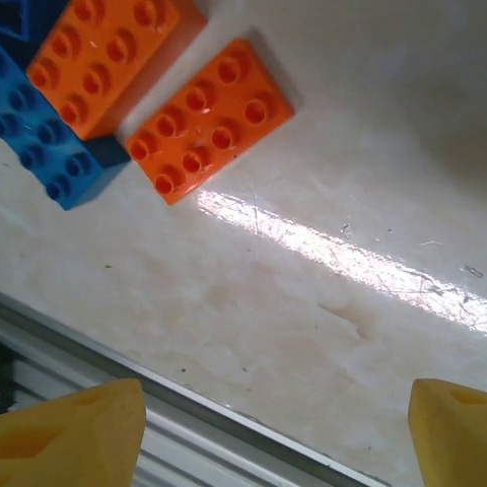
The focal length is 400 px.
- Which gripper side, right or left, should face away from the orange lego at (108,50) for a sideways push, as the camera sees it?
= right
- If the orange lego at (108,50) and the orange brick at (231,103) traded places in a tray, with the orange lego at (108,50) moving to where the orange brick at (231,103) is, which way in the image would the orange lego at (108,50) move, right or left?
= right
